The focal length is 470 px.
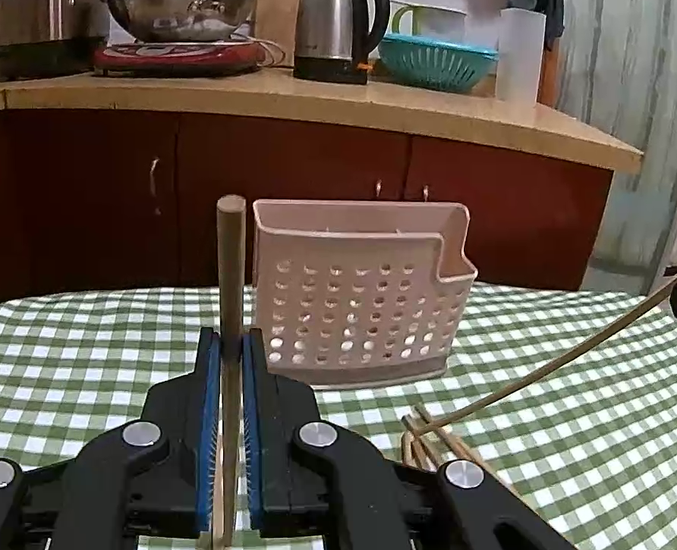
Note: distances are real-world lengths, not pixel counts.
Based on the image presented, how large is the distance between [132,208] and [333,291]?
1.798ft

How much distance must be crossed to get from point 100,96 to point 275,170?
12.44 inches

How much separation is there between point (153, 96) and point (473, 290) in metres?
0.555

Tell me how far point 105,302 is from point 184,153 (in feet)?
1.089

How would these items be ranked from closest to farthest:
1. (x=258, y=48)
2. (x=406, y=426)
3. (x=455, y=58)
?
(x=406, y=426), (x=455, y=58), (x=258, y=48)

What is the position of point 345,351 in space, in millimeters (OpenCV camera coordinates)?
(7, 62, 379)

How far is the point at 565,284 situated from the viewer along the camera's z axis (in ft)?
2.544

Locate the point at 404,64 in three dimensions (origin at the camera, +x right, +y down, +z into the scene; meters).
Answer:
(0.154, -0.434, 0.910)

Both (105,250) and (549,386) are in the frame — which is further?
(105,250)

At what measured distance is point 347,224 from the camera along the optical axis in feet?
1.272

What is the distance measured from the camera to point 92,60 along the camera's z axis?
74.8cm

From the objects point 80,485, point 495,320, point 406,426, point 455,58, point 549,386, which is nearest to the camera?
point 80,485

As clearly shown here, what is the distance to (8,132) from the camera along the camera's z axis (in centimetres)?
68.4

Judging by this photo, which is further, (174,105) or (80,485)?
(174,105)

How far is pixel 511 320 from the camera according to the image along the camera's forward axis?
1.721ft

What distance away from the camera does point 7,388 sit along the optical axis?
31.3 cm

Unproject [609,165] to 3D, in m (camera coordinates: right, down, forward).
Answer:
(0.450, -0.159, 0.655)

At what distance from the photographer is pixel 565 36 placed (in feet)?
4.226

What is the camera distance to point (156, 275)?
809 mm

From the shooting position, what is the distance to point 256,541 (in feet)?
0.843

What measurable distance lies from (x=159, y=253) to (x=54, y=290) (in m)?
0.289

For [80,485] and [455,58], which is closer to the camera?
[80,485]

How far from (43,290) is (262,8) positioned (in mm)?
869
